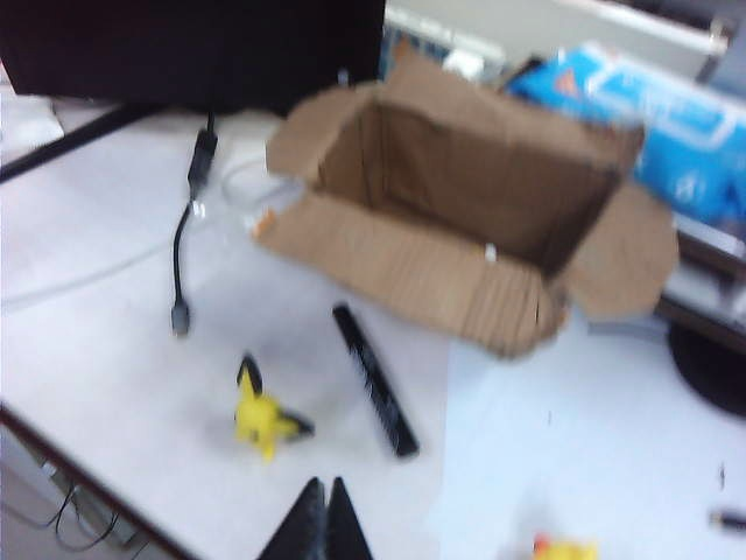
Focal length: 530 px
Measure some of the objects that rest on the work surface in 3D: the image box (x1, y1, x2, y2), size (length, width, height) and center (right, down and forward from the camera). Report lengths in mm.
1. yellow toy figurine: [235, 355, 314, 461]; [57, 29, 65]; [-70, 97, 346] mm

